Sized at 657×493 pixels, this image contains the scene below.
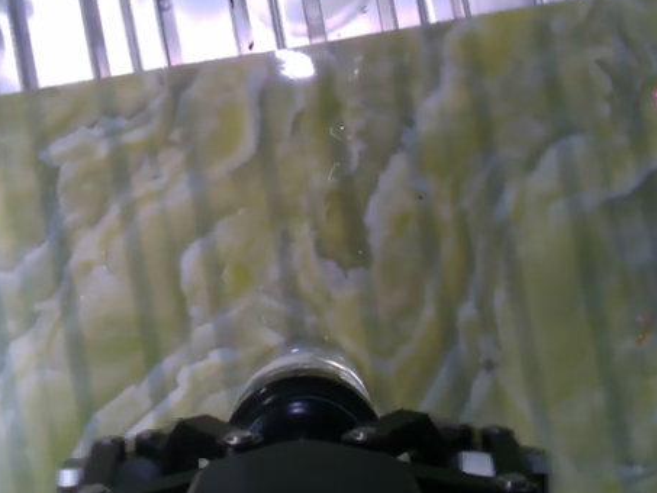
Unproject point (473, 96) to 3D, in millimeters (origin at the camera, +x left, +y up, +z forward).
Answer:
(-79, 81, 356)

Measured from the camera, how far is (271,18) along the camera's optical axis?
1.166ft

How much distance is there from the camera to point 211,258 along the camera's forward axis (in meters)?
0.353

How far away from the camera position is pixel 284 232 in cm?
35.3

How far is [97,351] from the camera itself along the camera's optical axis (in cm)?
35.1

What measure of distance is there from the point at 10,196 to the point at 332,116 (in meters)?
0.179

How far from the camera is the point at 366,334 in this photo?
13.94 inches

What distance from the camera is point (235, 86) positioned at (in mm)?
353

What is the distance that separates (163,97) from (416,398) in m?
0.212

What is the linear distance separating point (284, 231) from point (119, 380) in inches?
4.71

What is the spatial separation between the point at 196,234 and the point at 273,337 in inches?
2.74

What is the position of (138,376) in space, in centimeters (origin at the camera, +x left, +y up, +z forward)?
(10.2, -7.0, 35.1)

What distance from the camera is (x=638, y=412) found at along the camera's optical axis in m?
0.357

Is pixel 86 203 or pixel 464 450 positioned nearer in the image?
pixel 464 450

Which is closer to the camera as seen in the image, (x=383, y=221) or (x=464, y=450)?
(x=464, y=450)

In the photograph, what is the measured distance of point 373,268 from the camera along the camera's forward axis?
0.354 m

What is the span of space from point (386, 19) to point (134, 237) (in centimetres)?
18.1

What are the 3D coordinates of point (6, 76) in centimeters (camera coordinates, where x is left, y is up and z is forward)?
(17.4, 9.2, 35.2)

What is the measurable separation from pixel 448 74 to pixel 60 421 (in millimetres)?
280

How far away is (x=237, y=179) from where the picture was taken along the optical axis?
13.90 inches

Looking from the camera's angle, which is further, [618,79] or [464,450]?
[618,79]
